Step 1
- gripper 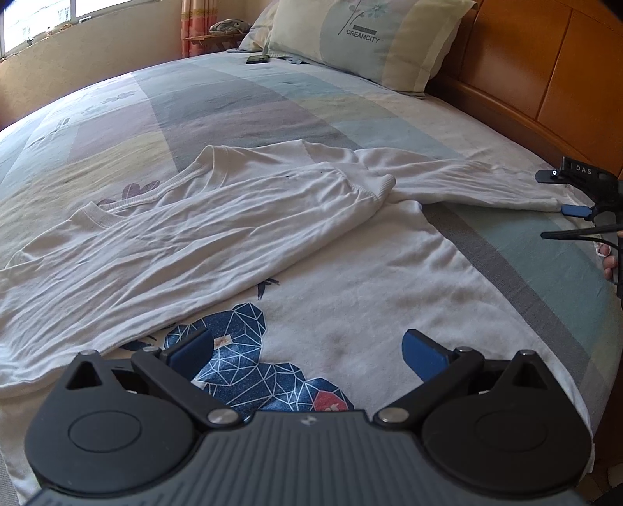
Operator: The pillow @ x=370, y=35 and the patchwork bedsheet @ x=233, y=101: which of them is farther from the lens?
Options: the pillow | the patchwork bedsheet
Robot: the pillow
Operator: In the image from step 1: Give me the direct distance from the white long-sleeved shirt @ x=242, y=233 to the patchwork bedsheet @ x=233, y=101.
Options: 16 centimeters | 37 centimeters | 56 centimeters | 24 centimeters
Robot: 37 centimeters
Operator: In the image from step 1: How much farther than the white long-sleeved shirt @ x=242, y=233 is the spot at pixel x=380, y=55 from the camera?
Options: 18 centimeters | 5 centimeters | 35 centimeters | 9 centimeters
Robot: 35 centimeters
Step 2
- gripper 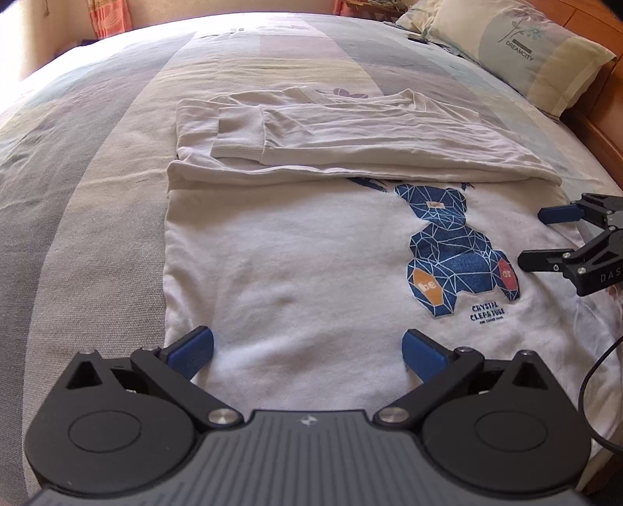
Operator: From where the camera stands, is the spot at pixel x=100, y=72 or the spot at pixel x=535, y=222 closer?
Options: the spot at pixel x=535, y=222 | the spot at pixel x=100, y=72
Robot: the spot at pixel x=535, y=222
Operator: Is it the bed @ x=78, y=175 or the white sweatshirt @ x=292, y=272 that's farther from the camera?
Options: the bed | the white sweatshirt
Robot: the bed
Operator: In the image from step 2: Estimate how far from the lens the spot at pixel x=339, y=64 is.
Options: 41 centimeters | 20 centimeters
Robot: 41 centimeters
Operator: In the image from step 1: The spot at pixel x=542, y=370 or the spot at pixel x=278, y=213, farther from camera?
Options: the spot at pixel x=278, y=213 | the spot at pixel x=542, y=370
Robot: the spot at pixel x=278, y=213
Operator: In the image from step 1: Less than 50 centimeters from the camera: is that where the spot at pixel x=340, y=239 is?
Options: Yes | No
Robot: Yes
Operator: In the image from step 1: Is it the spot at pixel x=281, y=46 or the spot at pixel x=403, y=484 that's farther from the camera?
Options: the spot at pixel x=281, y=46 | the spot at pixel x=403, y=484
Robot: the spot at pixel x=281, y=46
